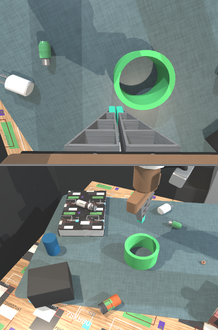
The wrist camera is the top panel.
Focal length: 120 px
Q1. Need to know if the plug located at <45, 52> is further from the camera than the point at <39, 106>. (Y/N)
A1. N

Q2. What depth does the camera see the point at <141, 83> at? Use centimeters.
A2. 23.4 centimeters

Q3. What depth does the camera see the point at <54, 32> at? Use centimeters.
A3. 21.6 centimeters

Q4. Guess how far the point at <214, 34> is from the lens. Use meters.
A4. 0.213 meters

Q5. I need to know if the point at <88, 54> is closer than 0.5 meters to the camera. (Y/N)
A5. Y

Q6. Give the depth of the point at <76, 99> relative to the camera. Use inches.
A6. 9.6 inches

